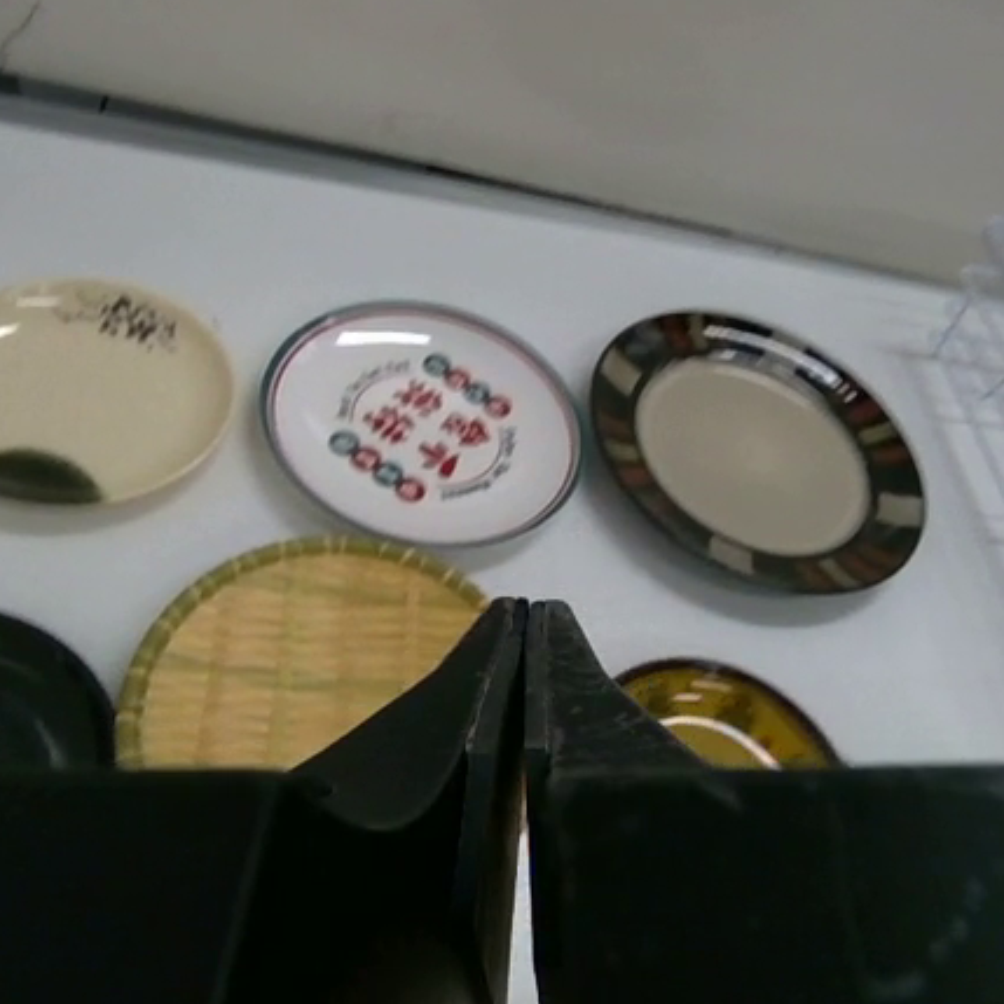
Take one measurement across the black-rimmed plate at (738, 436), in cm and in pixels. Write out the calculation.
True size ~ 22.0 cm
Opposite edges: (596, 372), (920, 534)
Size in the image = sqrt((920 - 596)**2 + (534 - 372)**2) = 362 px
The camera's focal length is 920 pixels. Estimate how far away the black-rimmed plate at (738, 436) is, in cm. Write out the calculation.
Depth = focal length * true size / size in the image = 920 * 22.0 / 362 = 55.9 cm
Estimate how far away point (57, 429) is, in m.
0.445
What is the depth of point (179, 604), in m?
0.387
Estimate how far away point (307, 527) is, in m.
0.456
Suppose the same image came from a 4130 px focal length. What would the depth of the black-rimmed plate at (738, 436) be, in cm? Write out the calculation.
Depth = focal length * true size / size in the image = 4130 * 22.0 / 362 = 251.0 cm
